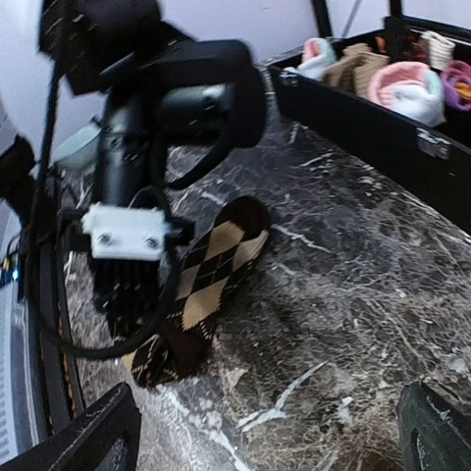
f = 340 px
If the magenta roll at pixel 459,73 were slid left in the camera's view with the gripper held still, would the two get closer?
Yes.
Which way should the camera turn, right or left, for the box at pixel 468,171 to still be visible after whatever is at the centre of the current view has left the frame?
Right.
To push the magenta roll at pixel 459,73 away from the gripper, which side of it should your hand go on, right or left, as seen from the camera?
Left.
